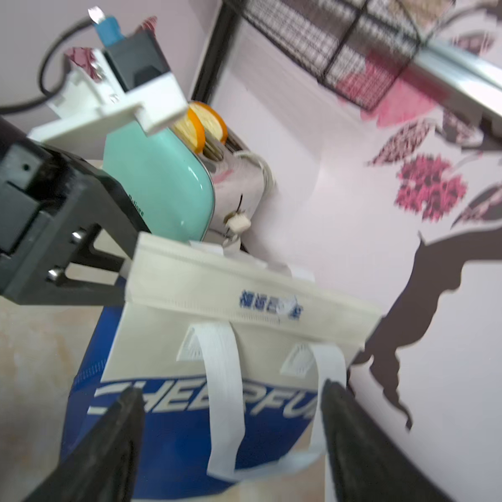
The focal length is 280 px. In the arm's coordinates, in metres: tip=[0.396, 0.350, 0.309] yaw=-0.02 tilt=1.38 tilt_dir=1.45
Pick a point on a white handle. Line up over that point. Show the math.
White handle: at (214, 335)
Going straight down, the gripper lands: below the image
Error right in the image ≈ 0.008 m
Error up in the image ≈ 0.050 m
Image right, in the arm's axes = (cos(yaw), sin(yaw)) = (cos(-0.02), sin(-0.02)) = (1.000, -0.020)
Image up, in the arm's axes = (-sin(yaw), cos(yaw)) = (0.020, 1.000)
Move = error right × image right + error up × image up = 0.008 × (1.000, -0.020) + 0.050 × (0.020, 1.000) = (0.009, 0.050) m
New position = tip + move = (0.396, 0.350) + (0.009, 0.050) = (0.405, 0.400) m
Length of the move = √(0.009² + 0.050²) = 0.051 m
Lined up already (within 0.02 m)? 0.051 ≥ 0.02, so no
